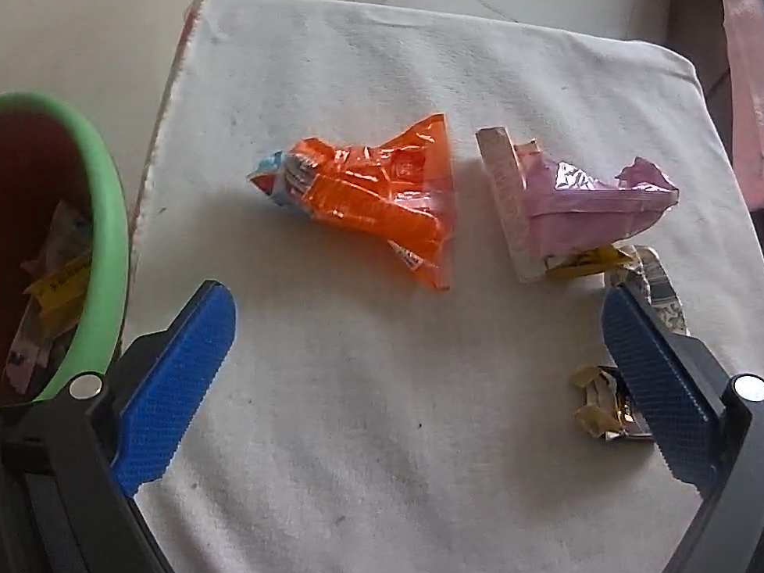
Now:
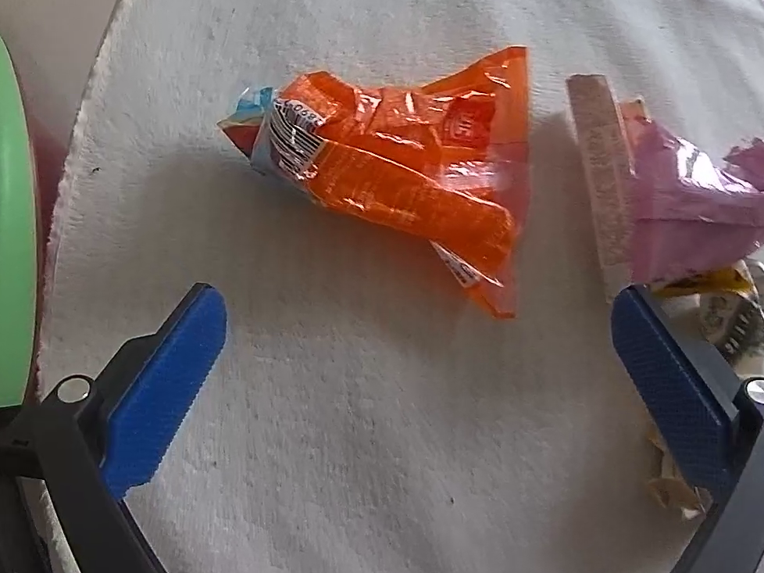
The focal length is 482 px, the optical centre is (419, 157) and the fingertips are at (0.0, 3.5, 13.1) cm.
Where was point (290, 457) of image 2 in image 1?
[303, 394]
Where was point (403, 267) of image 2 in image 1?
[372, 258]
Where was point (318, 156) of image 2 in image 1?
[314, 184]
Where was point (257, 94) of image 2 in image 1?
[271, 156]
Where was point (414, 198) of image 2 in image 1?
[373, 209]
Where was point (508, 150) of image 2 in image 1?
[438, 184]
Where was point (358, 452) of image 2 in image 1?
[350, 388]
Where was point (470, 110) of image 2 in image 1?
[408, 158]
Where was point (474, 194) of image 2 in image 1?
[414, 209]
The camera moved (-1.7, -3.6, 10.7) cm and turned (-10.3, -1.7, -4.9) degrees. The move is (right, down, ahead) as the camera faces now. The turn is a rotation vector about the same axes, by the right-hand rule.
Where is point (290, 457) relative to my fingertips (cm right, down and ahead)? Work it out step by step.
In image 1: (303, 394)
Lens distortion: too large to triangulate
Depth by eye ≈ 15.5 cm
Right of the camera ≈ -5.0 cm
Down from the camera ≈ 11.6 cm
From the fingertips = (right, down, depth) − fingertips = (-5.0, 11.6, 15.5) − (0.0, 3.5, 13.1) = (-5.0, 8.1, 2.4) cm
Between the fingers? no
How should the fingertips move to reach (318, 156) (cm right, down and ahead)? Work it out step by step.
In image 1: (314, 184)
Lens distortion: small
Without the rotation = (314, 184) rotated by (10.3, 1.7, 4.9) degrees = (330, 89)
Shift in y = 89 − 156 = -67 px
Pixels from centre = 89 − 157 = -68 px
Depth = (focal length × move down − pixels from centre × move ahead) ÷ shift = (482 × (-3.6) − (-68) × 10.7) ÷ (-67) = (-1735.2 − (-727.6)) ÷ (-67) = -1007.6 ÷ (-67) = 15.0 cm
Right of the camera = (x − centre x) × depth ÷ focal length = (318 − 419) × 15.0 ÷ 482 = -3.1 cm
Down from the camera = (y − centre y) × depth ÷ focal length = (156 − 157) × 15.0 ÷ 482 = 0.0 cm
From the fingertips = (right, down, depth) − fingertips = (-3.1, 0.0, 15.0) − (0.0, 3.5, 13.1) = (-3.1, -3.5, 1.9) cm
Between the fingers? no
